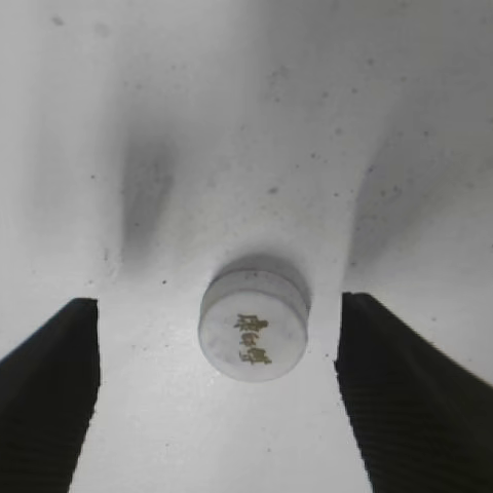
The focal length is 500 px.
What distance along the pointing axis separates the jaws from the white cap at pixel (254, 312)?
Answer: 8 mm
